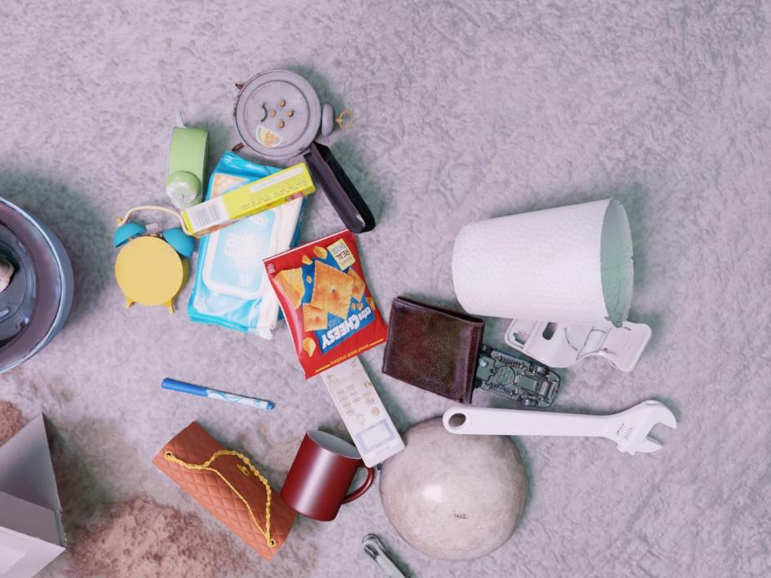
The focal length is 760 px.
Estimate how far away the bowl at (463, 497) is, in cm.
87.3
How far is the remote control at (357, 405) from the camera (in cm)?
89.5
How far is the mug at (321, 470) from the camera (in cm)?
90.3
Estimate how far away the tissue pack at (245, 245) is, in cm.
89.6
